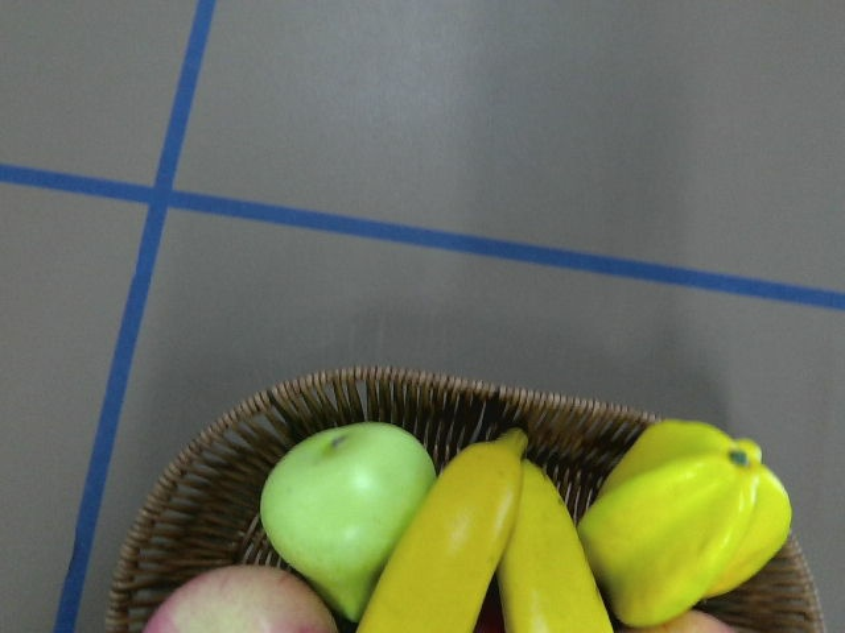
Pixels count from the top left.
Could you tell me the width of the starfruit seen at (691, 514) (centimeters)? Around 7.7 cm.
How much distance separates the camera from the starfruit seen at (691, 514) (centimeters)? Around 22.2 cm.
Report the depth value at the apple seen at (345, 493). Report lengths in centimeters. Around 23.9 cm.
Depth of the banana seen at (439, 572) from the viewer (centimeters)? Around 20.9 cm.
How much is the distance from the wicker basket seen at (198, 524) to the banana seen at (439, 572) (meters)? Around 0.133 m.
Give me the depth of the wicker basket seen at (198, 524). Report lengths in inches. Around 11.1 in.
